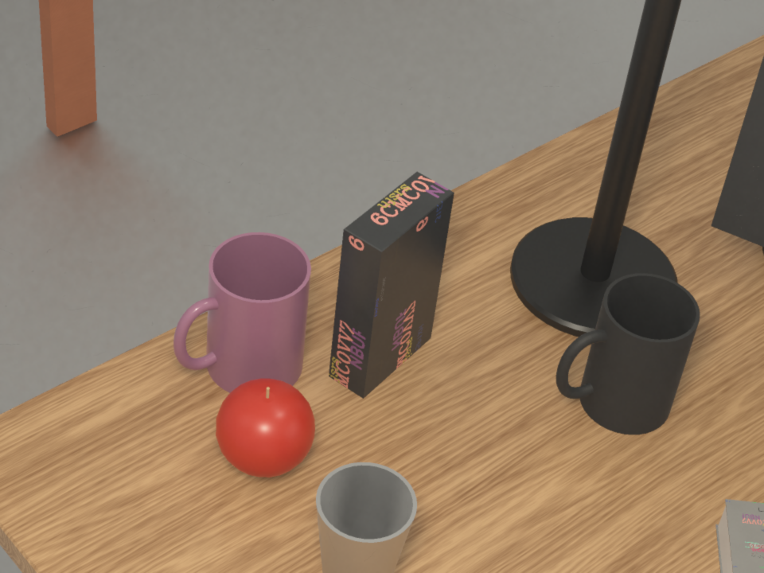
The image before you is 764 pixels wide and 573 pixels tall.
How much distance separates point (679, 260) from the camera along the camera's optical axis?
155.2 cm

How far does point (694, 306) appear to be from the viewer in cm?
134.8

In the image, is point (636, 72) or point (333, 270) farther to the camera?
point (333, 270)

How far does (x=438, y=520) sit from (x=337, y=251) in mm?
312

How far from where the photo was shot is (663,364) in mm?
1333

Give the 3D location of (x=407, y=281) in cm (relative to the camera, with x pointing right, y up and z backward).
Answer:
(2.1, 0.4, -134.5)

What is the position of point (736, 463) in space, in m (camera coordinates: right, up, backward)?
(0.293, -0.146, -1.380)

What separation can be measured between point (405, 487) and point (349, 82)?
191.7 centimetres

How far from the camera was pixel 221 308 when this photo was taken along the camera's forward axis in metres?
1.325

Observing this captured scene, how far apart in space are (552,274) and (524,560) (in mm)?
312

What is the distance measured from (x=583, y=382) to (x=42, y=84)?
1807mm

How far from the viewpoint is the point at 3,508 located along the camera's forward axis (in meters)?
1.279

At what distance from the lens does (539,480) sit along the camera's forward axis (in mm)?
1348

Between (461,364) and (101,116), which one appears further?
(101,116)

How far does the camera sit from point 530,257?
1516mm

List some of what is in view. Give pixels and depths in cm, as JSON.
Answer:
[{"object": "mug", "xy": [251, 324], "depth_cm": 132.1}]

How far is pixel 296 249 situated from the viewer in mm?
1354

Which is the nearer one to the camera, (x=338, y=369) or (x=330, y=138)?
(x=338, y=369)
